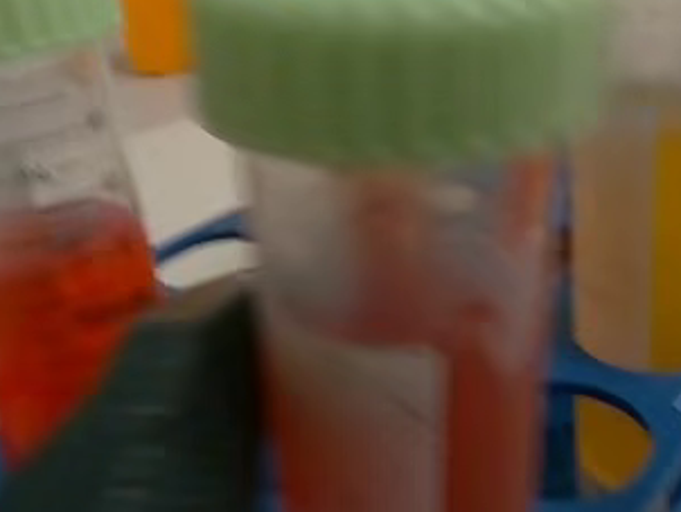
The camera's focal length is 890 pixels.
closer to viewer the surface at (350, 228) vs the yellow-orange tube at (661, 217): surface at (350, 228)
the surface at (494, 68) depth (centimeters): 6
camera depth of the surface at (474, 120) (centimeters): 6
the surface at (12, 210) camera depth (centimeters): 12
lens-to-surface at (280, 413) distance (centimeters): 9
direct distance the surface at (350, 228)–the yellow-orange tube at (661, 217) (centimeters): 7
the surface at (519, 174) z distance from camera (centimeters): 7
